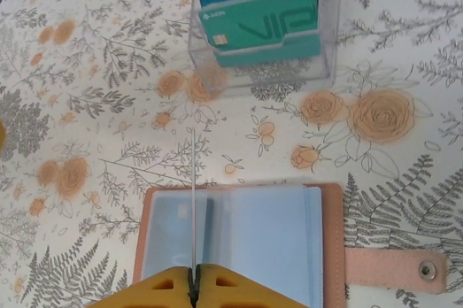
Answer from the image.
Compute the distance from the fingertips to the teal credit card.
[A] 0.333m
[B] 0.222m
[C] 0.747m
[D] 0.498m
B
